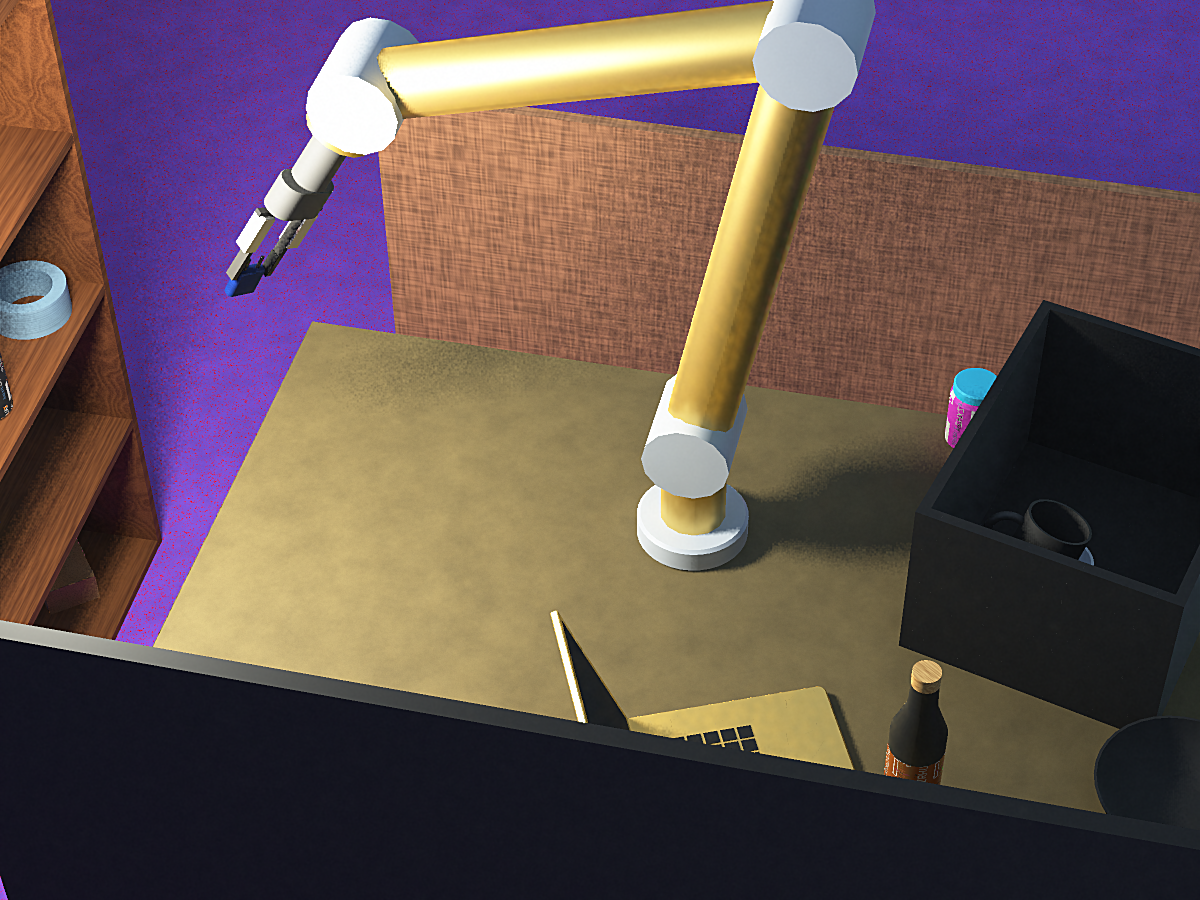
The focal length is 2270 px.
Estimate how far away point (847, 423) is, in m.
2.878
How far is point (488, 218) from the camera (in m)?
3.292
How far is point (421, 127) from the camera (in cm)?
320.5
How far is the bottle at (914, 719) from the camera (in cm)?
227.0
